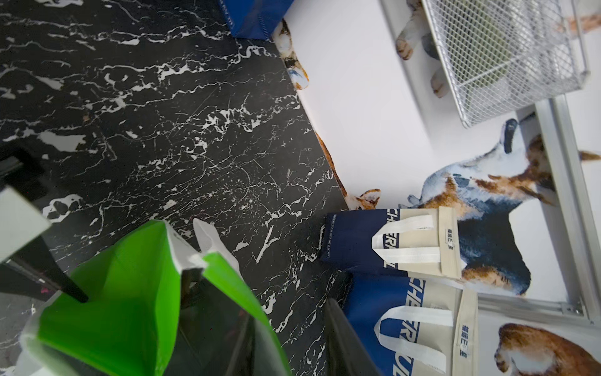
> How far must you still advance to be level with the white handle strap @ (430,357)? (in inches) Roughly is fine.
The white handle strap @ (430,357) is 6 inches ahead.
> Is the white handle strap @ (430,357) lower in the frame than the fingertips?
Yes.
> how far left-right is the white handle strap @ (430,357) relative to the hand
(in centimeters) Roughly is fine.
Something like 24 centimeters right.
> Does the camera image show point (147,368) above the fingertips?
No.
